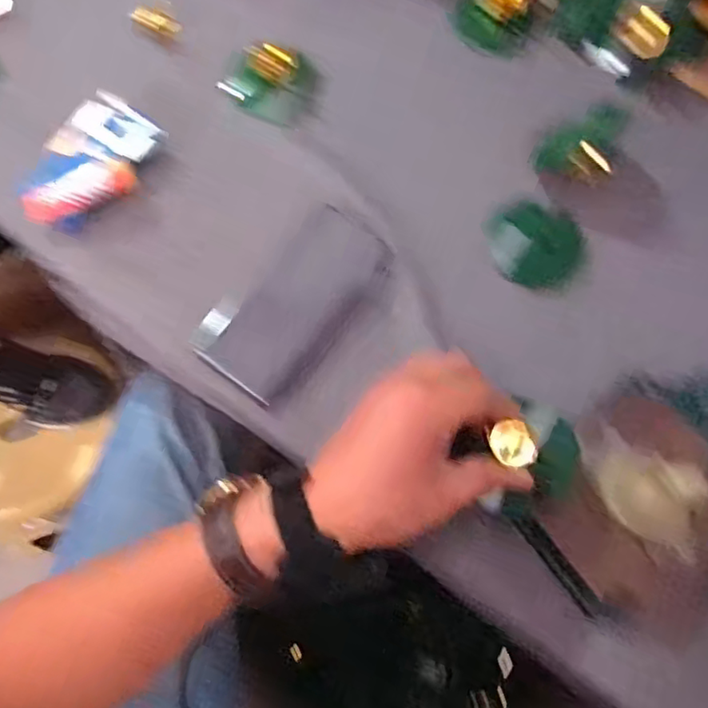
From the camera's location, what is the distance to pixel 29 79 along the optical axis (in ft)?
1.802

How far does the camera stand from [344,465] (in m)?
0.344

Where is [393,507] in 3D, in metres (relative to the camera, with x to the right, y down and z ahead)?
(0.019, 0.082, 0.335)

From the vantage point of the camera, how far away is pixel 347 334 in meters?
0.462

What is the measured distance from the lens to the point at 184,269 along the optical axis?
0.538 meters

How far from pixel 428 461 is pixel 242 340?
18.1 centimetres

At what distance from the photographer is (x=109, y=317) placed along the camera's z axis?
19.60 inches

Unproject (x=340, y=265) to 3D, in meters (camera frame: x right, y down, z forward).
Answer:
(-0.013, -0.067, 0.482)

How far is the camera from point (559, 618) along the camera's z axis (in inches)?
16.23

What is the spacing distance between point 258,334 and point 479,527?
0.680ft

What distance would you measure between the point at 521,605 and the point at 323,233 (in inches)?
11.78

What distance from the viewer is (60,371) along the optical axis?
0.785 m

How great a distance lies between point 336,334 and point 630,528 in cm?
23.4

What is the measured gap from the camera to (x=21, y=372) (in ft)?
2.492

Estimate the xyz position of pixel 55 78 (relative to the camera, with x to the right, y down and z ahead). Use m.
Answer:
(-0.278, -0.254, 0.561)

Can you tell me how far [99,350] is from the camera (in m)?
0.807
